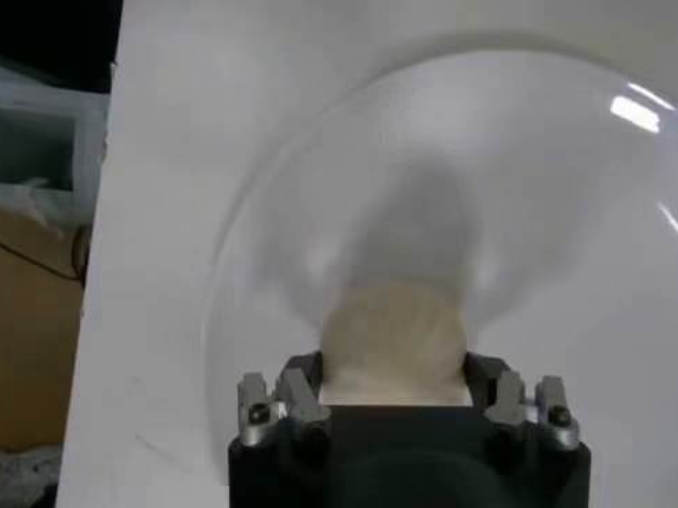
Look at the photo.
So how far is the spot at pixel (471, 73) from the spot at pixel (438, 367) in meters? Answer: 0.153
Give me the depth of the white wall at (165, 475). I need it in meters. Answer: no white wall in view
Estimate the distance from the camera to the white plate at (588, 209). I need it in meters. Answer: 0.245
